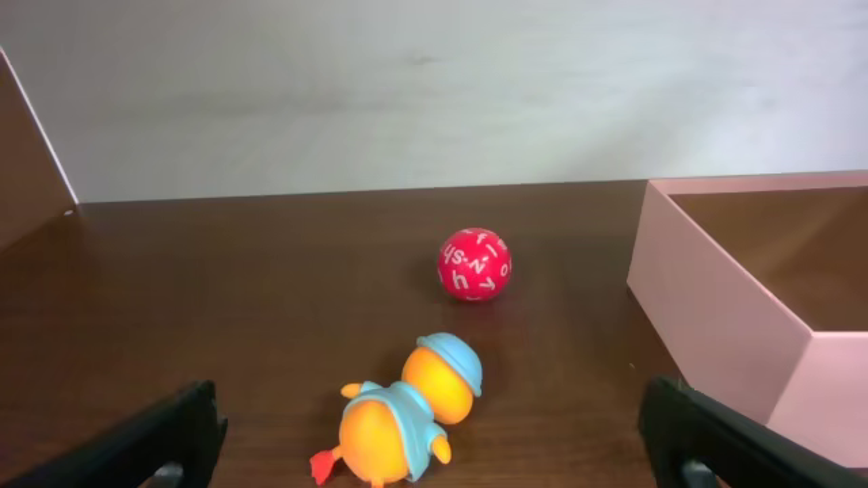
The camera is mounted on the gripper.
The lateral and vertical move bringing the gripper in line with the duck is 2 centimetres left and 12 centimetres down.
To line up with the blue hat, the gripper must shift right.
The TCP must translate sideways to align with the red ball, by 3 centimetres right.
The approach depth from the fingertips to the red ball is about 25 centimetres.
